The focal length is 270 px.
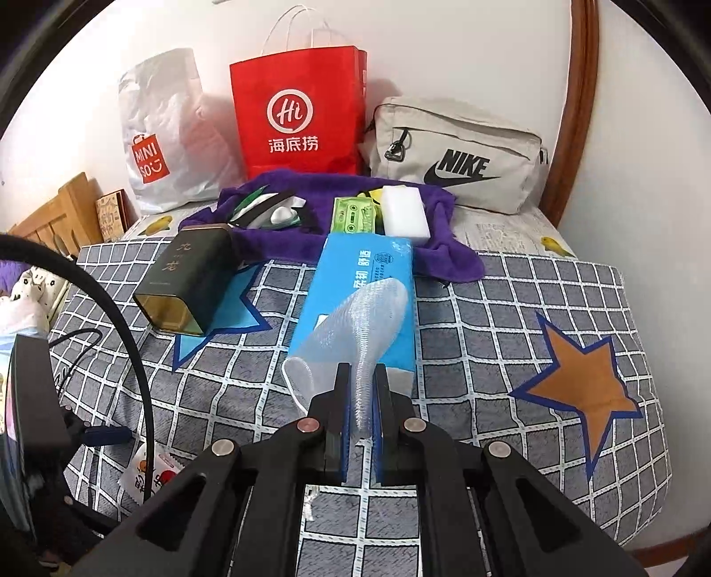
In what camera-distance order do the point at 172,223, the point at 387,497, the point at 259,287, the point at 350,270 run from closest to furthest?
the point at 387,497
the point at 350,270
the point at 259,287
the point at 172,223

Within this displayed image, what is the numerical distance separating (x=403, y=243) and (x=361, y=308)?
5.66 inches

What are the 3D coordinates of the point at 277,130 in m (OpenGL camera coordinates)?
(-0.150, 0.305, -0.402)

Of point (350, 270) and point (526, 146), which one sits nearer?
point (350, 270)

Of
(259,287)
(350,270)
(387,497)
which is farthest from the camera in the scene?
(259,287)

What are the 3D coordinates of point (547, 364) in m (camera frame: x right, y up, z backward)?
(0.190, -0.064, -0.228)

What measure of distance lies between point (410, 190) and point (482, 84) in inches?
15.37

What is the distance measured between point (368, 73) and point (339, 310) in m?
0.56

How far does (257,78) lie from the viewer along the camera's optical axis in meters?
0.33

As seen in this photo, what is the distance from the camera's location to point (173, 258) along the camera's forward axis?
238mm

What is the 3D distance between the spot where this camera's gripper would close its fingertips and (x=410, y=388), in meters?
0.07

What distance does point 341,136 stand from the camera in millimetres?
406

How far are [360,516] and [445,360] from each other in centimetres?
15.1

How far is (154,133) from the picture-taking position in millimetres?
303

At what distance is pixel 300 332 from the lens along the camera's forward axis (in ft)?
0.62

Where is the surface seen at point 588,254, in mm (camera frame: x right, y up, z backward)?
(533, 113, -472)

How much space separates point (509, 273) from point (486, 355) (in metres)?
0.14

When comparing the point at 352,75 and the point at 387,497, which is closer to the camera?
the point at 387,497

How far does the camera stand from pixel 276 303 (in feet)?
0.91

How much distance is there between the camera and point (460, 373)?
222 millimetres

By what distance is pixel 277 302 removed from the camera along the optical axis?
27.9cm

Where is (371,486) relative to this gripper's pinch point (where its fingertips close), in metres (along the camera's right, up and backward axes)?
(0.006, -0.095, -0.034)

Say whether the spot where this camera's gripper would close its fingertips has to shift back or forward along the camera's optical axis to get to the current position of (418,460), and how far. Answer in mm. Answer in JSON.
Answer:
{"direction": "back", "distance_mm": 62}

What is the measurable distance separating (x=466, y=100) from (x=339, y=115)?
308 millimetres

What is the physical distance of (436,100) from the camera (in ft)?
1.28

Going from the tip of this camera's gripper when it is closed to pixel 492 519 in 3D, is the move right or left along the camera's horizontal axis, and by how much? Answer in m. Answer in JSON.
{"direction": "right", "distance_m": 0.030}

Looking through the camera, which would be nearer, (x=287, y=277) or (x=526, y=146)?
(x=287, y=277)
